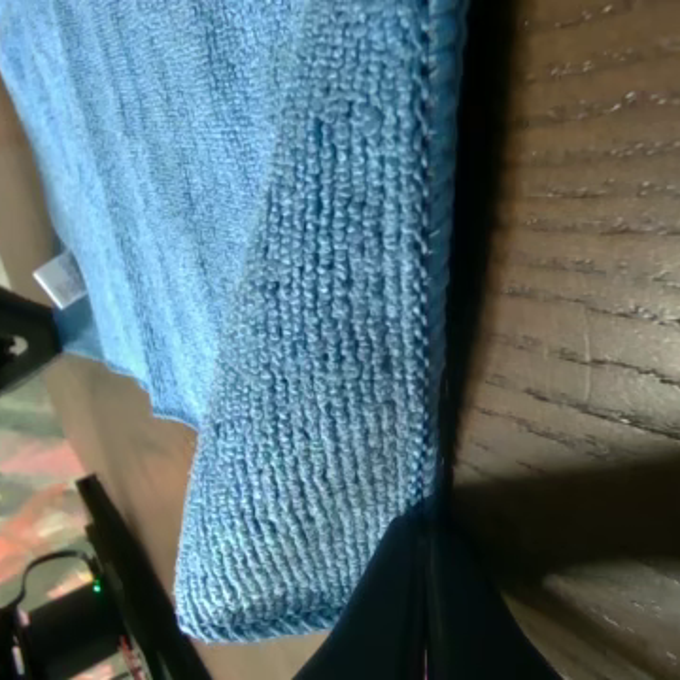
From the small white tag, which vertical direction in the image leads to the blue cloth near [238, 121]? Select up or down.
A) up
B) down

A)

Against the blue cloth near [238, 121], is the small white tag farther from or nearer to the camera? Select farther or closer.
A) closer
B) farther

B)

Toward the small white tag: must the blue cloth near [238, 121] shift left or right in the frame?
A) right
B) left

B)

